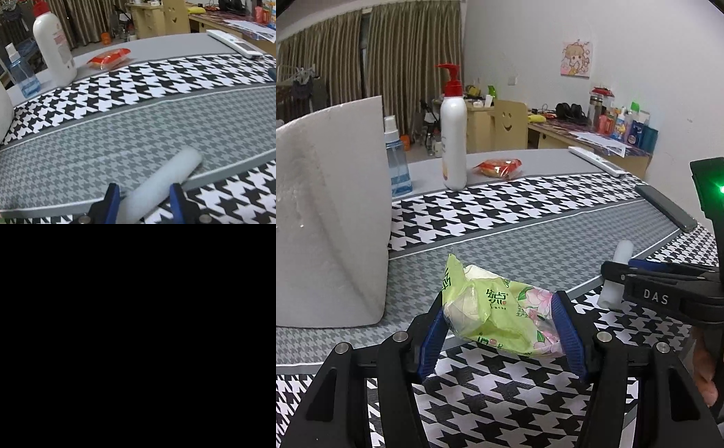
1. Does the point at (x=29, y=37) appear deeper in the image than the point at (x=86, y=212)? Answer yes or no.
Yes.
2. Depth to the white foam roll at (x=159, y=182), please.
The camera is 12 cm from the white foam roll at (x=159, y=182).
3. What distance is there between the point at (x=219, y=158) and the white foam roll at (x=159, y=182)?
Just about 6 cm.
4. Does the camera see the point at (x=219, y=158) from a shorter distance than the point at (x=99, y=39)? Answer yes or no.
Yes.
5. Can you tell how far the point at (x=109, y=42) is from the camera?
Roughly 306 cm from the viewpoint.
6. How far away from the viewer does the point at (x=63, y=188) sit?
Roughly 13 cm from the viewpoint.
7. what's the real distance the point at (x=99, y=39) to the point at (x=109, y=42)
They're about 45 cm apart.
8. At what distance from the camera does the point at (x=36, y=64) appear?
Somewhere near 286 cm.
